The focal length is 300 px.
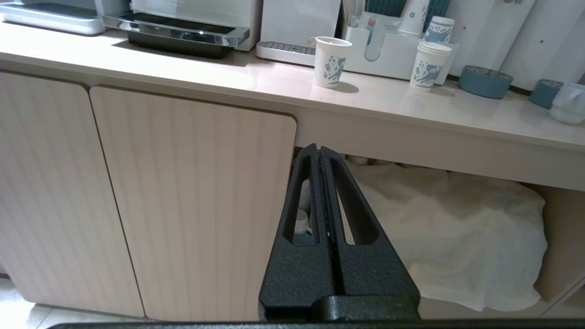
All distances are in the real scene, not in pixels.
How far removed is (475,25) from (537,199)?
21.67 inches

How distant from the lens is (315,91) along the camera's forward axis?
23.60 inches

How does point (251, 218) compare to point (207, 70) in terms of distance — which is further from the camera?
point (251, 218)

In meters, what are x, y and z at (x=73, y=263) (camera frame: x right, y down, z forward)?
(-0.640, 0.281, 0.866)

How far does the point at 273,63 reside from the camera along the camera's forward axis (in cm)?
72.6

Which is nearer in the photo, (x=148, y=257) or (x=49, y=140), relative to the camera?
(x=49, y=140)

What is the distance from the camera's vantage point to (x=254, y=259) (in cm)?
80.1

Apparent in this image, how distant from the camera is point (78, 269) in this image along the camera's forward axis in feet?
2.883

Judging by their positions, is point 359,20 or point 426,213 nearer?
point 359,20

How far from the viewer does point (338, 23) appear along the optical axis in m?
0.772

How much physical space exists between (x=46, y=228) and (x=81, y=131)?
37.0 centimetres

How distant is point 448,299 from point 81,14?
1223 mm

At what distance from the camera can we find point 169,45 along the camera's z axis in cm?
67.2

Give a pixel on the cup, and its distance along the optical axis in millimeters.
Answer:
(568,96), 633 millimeters

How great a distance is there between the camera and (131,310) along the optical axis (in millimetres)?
986

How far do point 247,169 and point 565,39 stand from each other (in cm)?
84.4

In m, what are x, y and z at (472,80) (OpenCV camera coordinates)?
(0.456, -0.221, 0.758)

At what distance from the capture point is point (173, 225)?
0.745 m
